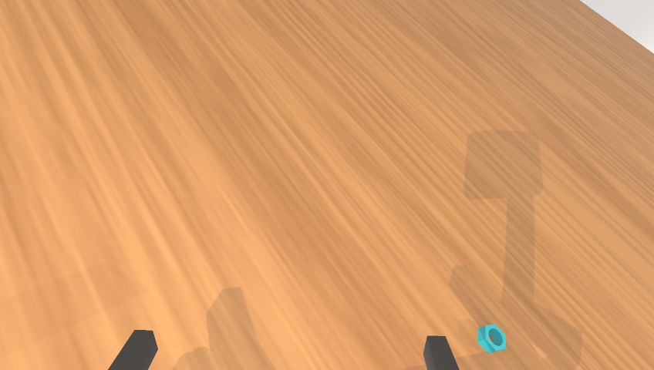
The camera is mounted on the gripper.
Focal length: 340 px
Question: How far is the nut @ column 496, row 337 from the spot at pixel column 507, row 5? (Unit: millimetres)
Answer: Looks like 606 millimetres.

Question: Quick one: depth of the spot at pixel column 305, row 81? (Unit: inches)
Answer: Estimated at 10.7 inches.

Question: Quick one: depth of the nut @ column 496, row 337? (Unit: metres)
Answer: Maybe 0.192 metres.

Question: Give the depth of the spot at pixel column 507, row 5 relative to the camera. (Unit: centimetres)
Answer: Around 59.6 centimetres.

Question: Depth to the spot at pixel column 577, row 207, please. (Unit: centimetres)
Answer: Close to 30.3 centimetres.

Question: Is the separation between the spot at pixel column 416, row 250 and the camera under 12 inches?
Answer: Yes.

